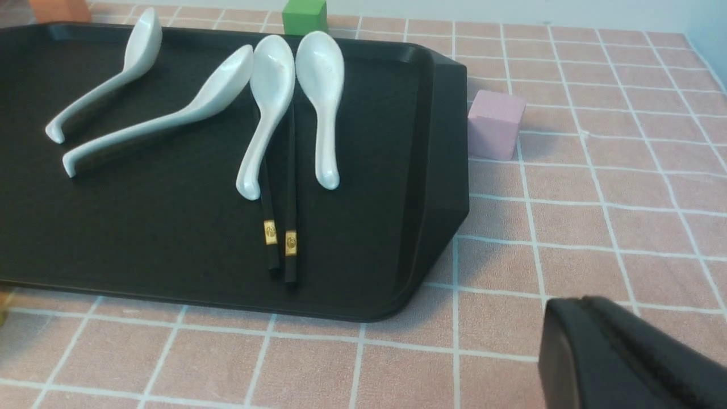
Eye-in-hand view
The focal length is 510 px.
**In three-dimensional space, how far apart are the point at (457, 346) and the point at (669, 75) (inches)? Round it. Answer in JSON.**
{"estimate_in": 14}

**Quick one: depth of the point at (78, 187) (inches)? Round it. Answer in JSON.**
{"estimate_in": 14}

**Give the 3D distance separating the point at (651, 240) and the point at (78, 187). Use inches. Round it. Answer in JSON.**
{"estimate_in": 15}

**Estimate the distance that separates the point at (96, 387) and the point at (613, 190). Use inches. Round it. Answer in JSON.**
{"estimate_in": 13}

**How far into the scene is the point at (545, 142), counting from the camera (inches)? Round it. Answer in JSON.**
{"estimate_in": 15}

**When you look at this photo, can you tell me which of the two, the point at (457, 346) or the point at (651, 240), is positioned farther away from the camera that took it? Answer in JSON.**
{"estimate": "point at (651, 240)"}

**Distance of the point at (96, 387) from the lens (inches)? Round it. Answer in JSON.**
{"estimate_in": 10}

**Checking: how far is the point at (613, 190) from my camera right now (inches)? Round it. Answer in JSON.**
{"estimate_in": 14}

